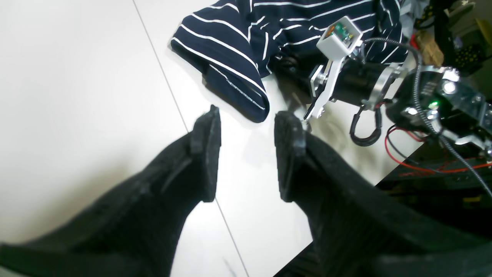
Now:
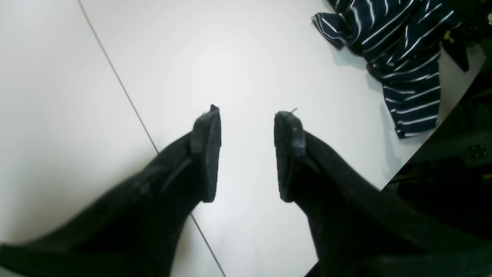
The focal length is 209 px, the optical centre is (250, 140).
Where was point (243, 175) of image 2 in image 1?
[255, 158]
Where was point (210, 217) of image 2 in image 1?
[225, 190]
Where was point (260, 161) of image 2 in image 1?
[270, 149]
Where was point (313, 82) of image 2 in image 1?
hidden
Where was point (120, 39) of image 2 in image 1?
[162, 30]
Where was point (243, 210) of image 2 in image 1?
[253, 187]
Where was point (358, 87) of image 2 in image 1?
hidden
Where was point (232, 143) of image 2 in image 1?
[247, 130]
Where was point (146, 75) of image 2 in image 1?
[181, 63]
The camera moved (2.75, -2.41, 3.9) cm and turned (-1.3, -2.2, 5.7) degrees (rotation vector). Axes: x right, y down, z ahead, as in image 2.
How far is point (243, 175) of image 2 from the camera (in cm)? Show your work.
Same point in image 1: (255, 158)
Lens distortion: small
With the camera's turn undone = (255, 158) rotated by (1.3, 2.2, -5.7) degrees = (265, 152)
Shift in y = 152 − 175 = -23 px
Pixels from centre = 152 − 140 = 12 px
Depth = (focal length × move down − pixels from centre × move ahead) / shift = (209 × (-2.41) − 12 × 3.9) / (-23) = (-503.69 − 46.8) / (-23) = -550.49 / (-23) = 23.9 cm
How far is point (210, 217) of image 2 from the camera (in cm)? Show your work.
Same point in image 1: (225, 190)
Lens distortion: small
With the camera's turn undone = (225, 190) rotated by (1.3, 2.2, -5.7) degrees = (238, 187)
Shift in y = 187 − 217 = -30 px
Pixels from centre = 187 − 140 = 47 px
Depth = (focal length × move down − pixels from centre × move ahead) / shift = (209 × (-2.41) − 47 × 3.9) / (-30) = (-503.69 − 183.3) / (-30) = -686.99 / (-30) = 22.9 cm
